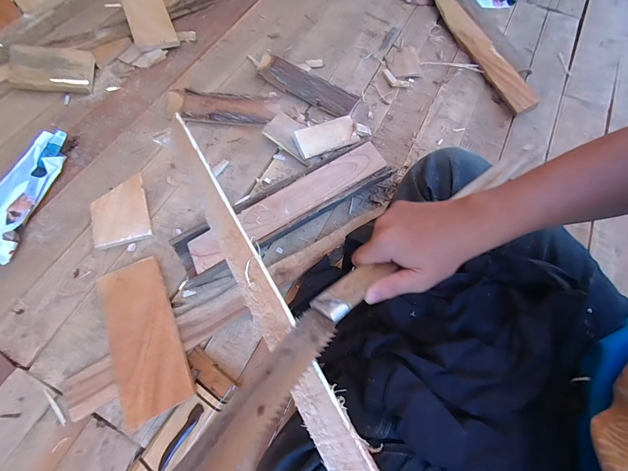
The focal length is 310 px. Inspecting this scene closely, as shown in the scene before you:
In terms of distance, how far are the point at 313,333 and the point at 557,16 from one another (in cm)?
117.4

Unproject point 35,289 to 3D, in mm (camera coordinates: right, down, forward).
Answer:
(-468, 91, 523)

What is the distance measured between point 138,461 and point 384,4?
1.17m

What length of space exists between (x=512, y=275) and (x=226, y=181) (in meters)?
0.51

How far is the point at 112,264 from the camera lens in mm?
548

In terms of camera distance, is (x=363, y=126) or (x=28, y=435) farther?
(x=363, y=126)

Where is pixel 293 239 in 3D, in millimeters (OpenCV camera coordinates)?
(-38, 7, 582)

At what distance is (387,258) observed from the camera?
0.945 feet

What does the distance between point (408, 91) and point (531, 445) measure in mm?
709

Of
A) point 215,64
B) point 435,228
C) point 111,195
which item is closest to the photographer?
point 435,228

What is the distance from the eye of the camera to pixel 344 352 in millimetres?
350

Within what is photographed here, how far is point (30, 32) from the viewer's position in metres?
0.76

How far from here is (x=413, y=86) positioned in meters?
0.75

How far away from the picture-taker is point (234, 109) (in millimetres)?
681

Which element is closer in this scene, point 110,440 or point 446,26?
point 110,440

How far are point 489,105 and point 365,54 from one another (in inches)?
13.11

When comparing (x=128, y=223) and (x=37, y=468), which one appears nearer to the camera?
(x=37, y=468)

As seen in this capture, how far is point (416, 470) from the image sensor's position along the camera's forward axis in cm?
26.3

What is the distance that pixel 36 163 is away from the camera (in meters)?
0.58

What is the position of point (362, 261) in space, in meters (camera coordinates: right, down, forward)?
(0.046, 0.025, 0.300)

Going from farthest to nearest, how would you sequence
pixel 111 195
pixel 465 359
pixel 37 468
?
1. pixel 111 195
2. pixel 37 468
3. pixel 465 359

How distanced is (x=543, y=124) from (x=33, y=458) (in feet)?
3.61

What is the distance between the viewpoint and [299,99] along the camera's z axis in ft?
2.34
